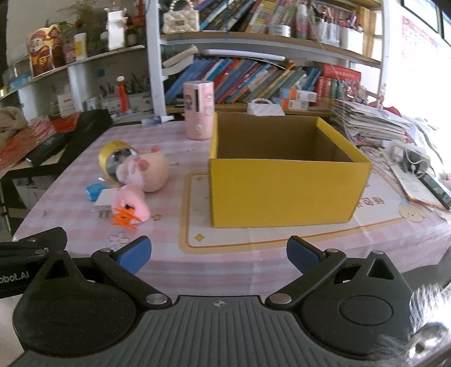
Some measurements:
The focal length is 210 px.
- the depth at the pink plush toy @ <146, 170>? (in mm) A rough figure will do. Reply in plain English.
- It's roughly 347 millimeters from the lens.
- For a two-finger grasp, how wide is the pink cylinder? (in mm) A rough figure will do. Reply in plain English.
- Just about 83 millimeters.
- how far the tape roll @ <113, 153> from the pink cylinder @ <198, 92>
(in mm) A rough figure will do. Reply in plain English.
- About 274 millimeters.
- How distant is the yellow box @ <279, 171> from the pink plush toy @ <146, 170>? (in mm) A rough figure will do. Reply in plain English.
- Approximately 219 millimeters.
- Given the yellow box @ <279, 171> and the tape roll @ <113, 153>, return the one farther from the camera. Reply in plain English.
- The tape roll is deeper.
